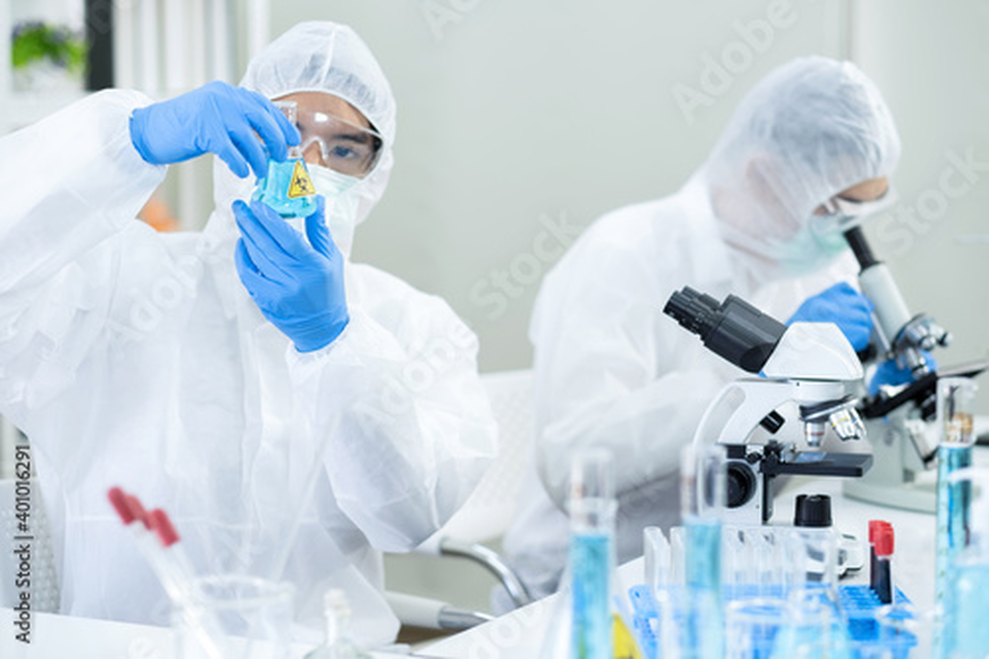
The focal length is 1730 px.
<question>Before the grasp: does the microscope at (764, 396) fit within a 1ft grip aperture? Return a boolean.</question>
<answer>true</answer>
<question>Quick one: depth of the microscope at (764, 396)? A rough figure will do.</question>
<answer>5ft</answer>
<question>What distance is the clear safety glasses at (339, 143) from the camera at? A rough figure will do.</question>
<answer>6ft</answer>
<question>Does the face mask at (339, 204) or the blue latex glove at (214, 129) sit farther from the camera?</question>
<answer>the face mask</answer>
